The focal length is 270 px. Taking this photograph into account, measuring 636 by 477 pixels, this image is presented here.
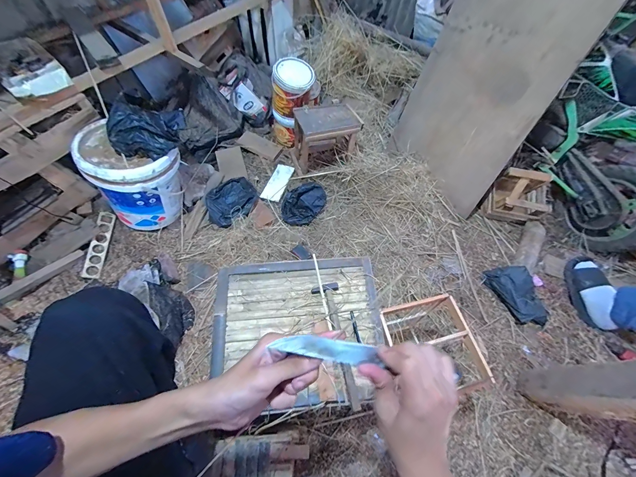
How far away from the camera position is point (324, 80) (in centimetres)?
156.0

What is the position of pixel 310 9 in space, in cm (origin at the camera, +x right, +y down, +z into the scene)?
(-4.3, -128.8, 153.7)

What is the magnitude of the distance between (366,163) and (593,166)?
0.972 m

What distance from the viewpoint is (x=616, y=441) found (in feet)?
2.729

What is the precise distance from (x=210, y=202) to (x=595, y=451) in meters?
1.566

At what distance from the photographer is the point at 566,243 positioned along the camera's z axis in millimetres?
1271

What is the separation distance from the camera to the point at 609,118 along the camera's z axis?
1.095 metres

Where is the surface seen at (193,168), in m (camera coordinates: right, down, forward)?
(-0.573, -0.324, 1.260)

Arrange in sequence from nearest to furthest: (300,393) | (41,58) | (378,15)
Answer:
(300,393)
(41,58)
(378,15)

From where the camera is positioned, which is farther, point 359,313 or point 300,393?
point 359,313

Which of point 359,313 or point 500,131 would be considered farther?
point 500,131

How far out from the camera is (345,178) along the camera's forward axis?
1.321m

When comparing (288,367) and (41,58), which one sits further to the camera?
(41,58)

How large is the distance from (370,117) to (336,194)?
0.521 m

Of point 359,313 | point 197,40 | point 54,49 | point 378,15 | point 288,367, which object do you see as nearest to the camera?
point 288,367

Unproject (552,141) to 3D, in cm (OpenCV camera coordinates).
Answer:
(108.8, -44.9, 126.8)

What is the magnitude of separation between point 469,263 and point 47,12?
2343 millimetres

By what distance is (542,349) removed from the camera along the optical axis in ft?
3.180

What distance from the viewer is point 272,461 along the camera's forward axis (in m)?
0.578

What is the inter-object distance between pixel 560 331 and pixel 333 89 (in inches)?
62.28

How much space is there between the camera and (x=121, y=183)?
0.870 m

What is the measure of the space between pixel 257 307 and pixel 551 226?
1466 mm

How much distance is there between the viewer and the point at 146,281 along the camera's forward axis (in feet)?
3.182
